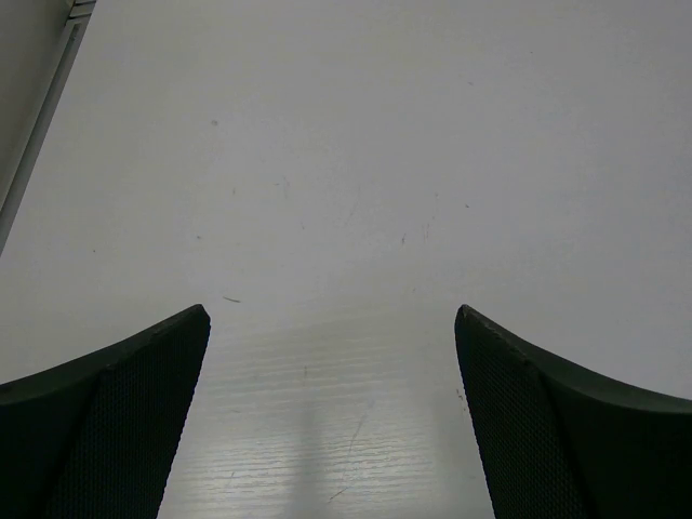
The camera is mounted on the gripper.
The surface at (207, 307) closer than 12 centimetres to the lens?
No
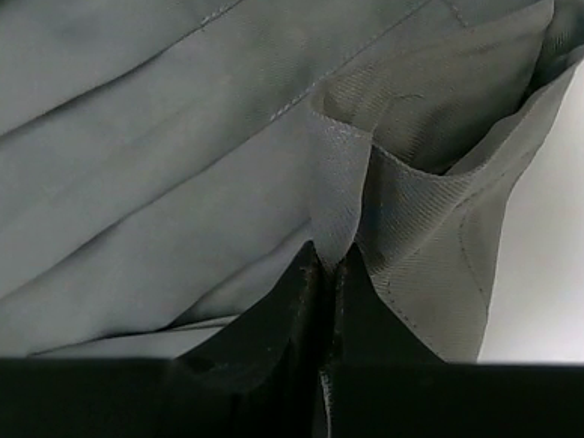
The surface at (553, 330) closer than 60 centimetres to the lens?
Yes
